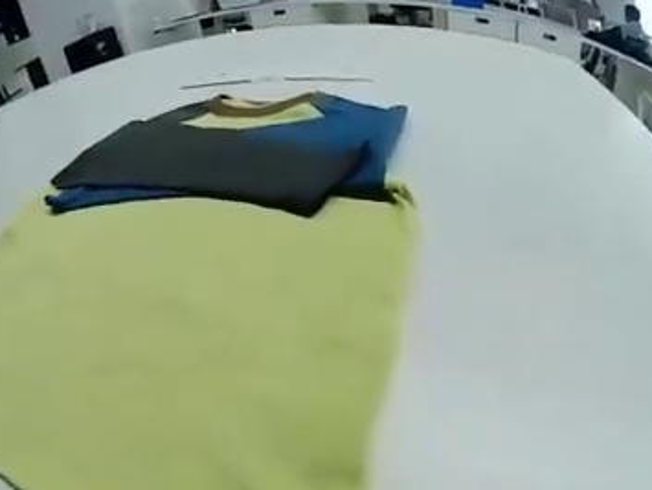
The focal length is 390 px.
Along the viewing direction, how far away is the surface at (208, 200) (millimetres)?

265 mm.

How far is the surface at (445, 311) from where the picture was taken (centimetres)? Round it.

18 cm.

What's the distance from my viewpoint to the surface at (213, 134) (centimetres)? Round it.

35 cm.

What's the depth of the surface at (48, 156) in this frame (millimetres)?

432 mm.

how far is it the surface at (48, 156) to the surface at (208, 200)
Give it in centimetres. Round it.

35 cm.

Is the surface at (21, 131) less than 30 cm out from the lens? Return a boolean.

False

